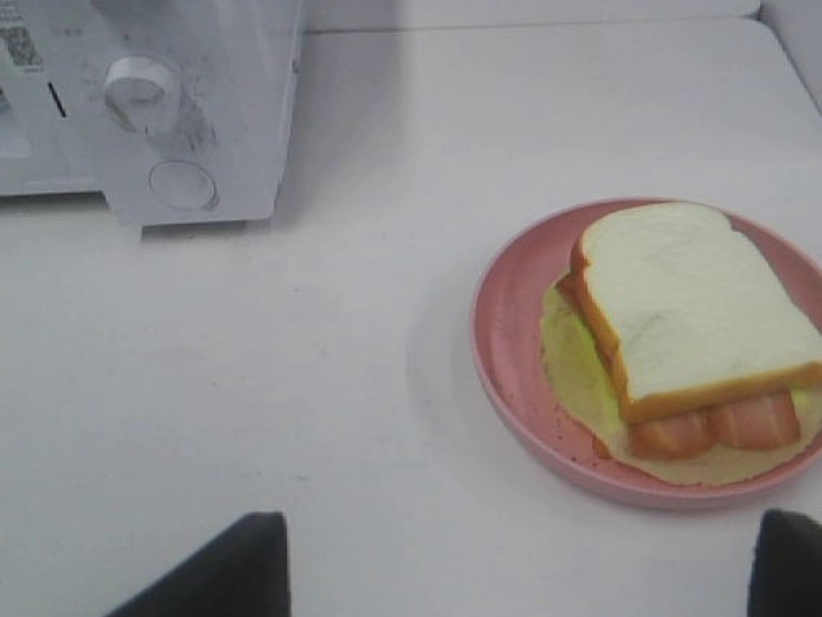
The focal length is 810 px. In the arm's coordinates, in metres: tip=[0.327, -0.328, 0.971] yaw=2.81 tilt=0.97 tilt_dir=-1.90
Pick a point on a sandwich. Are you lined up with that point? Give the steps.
Sandwich: pixel (693, 317)
Where the gripper would land if lowered straight down: below the image
Offset right in the image ≈ 0.094 m
Offset up in the image ≈ 0.210 m
Image right, in the arm's axes = (cos(yaw), sin(yaw)) = (cos(2.81), sin(2.81)) = (-0.946, 0.326)
Image up, in the arm's axes = (-sin(yaw), cos(yaw)) = (-0.326, -0.946)
Move = offset right × image right + offset up × image up = 0.094 × (-0.946, 0.326) + 0.210 × (-0.326, -0.946) = (-0.157, -0.168) m
New position = tip + move = (0.327, -0.328) + (-0.157, -0.168) = (0.170, -0.496) m
Distance to move = √((-0.157)² + (-0.168)²) = 0.230 m
Lined up (within 0.02 m)? 0.230 ≥ 0.02, so no
